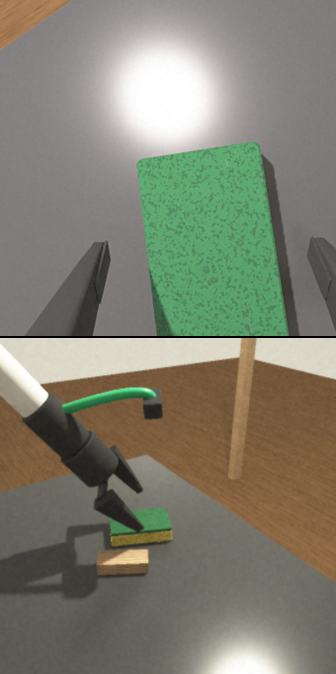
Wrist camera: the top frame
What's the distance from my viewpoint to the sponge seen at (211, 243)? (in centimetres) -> 19.5 cm
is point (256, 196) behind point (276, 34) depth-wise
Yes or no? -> no
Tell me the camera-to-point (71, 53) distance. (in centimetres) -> 25.1 cm
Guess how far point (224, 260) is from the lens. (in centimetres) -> 19.2 cm
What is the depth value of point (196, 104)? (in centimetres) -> 23.0 cm
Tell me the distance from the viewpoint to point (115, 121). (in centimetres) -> 24.1 cm
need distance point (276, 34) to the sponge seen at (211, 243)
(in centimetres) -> 12.9 cm
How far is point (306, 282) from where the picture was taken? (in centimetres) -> 20.8 cm
